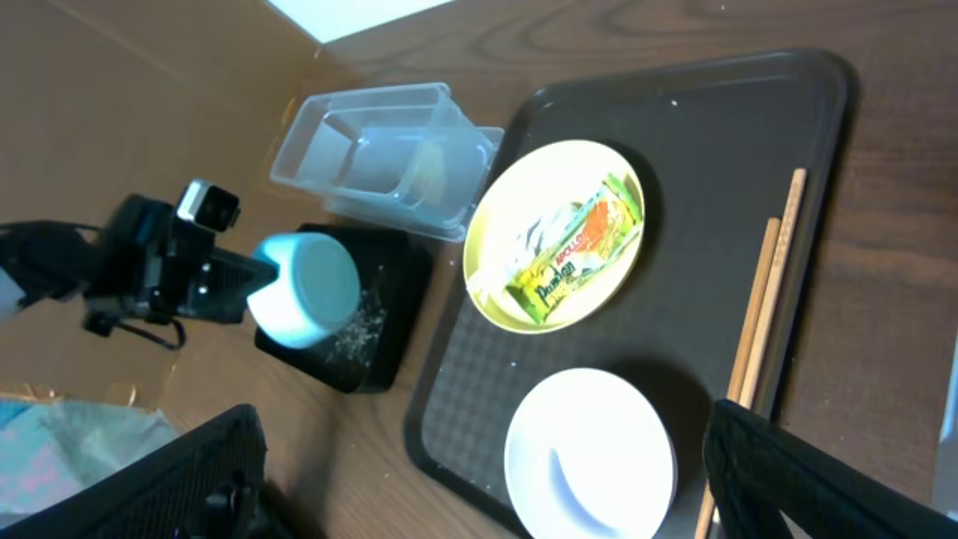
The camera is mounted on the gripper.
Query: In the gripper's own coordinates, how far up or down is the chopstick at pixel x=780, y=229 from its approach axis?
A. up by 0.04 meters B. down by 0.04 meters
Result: B
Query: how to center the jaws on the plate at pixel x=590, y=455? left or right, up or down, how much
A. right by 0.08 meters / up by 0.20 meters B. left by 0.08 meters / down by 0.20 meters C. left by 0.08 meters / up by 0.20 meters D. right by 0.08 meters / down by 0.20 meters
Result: D
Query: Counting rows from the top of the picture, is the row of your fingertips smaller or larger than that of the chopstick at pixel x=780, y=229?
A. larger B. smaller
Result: A
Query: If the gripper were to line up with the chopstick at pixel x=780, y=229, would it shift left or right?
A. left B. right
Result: B
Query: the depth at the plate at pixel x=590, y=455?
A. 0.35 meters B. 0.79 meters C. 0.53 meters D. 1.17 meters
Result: A
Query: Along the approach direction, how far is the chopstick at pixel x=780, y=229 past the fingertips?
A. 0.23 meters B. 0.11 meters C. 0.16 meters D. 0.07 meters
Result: A
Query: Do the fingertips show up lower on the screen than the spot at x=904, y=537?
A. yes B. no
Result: B
